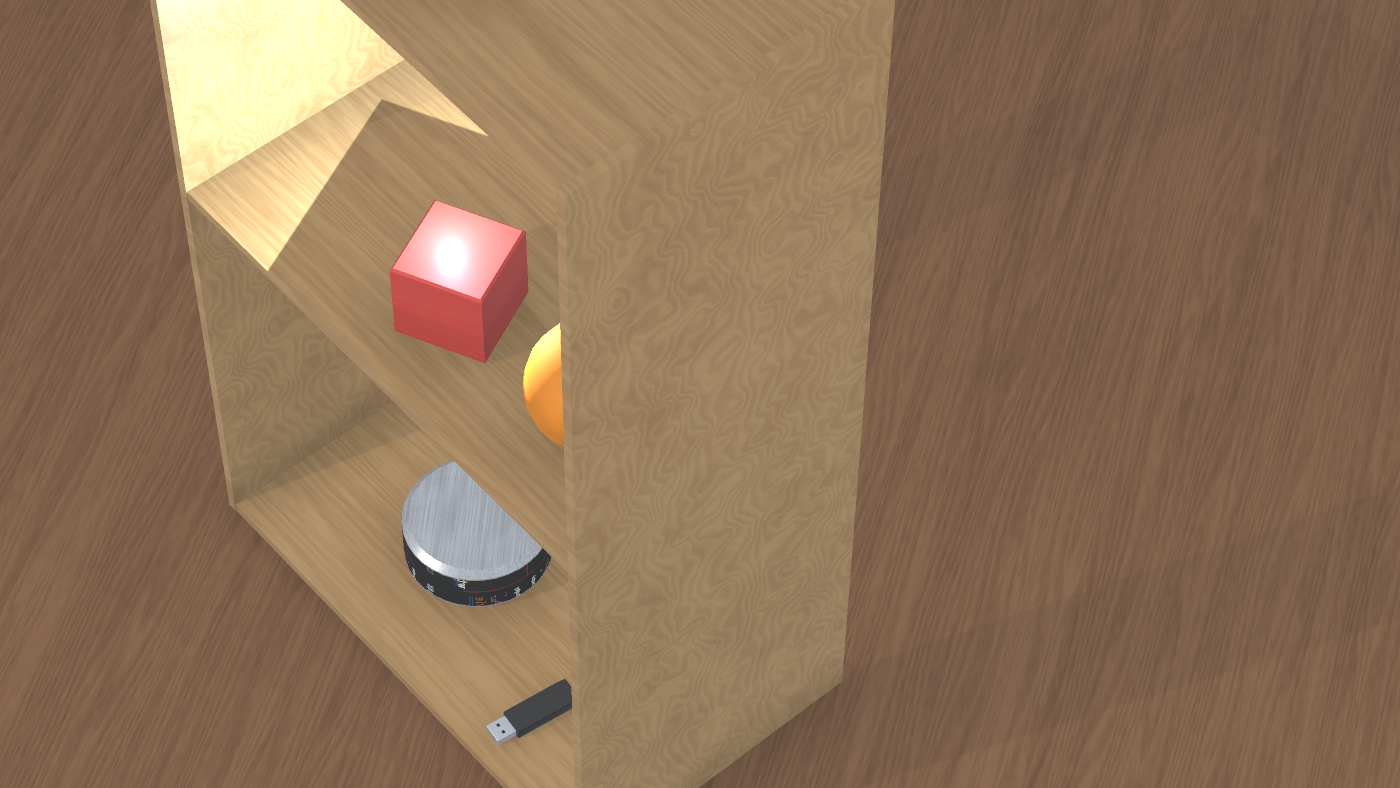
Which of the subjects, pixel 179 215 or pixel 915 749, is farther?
pixel 179 215

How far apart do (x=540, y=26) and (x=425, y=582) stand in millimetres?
554

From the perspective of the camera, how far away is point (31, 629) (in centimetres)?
205.1

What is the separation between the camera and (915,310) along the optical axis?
2197mm

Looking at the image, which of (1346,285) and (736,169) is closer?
(736,169)

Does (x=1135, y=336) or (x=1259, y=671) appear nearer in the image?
(x=1259, y=671)

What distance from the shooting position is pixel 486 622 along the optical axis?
2.050 m

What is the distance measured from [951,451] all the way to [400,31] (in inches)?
25.80

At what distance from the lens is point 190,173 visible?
73.57 inches

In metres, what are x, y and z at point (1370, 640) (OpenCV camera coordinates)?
(0.378, 0.139, 2.057)

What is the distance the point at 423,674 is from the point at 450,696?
21 mm

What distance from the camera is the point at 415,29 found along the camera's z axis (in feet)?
5.154

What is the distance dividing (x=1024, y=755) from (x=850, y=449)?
252 mm

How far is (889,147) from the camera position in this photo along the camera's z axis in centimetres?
227.5

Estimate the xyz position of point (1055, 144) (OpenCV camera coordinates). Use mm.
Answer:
(222, -156, 2278)

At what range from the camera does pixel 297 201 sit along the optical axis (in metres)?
1.873

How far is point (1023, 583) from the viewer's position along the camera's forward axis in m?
2.078
